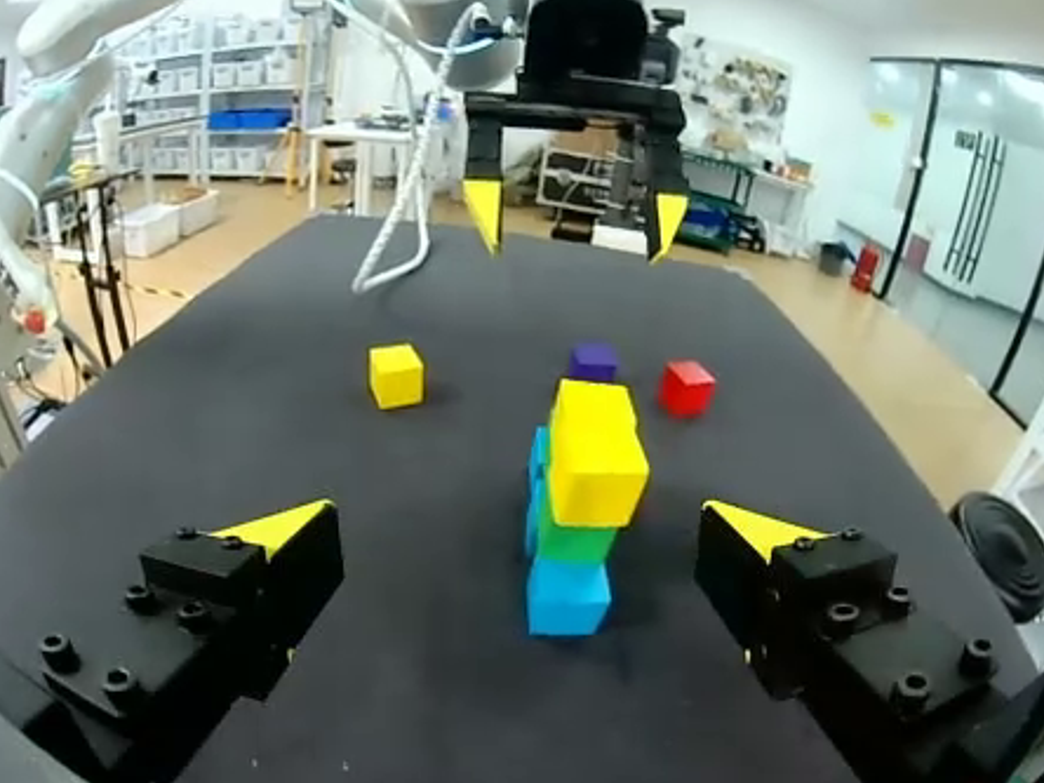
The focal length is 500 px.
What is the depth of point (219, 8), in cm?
325.0
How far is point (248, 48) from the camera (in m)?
3.474
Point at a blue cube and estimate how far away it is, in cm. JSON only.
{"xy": [565, 593], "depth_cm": 18.5}
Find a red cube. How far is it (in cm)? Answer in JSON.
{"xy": [687, 389], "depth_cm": 36.0}
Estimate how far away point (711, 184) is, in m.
4.164
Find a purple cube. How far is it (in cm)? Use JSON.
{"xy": [593, 363], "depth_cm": 36.4}
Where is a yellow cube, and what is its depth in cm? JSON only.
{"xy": [393, 363], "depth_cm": 32.1}
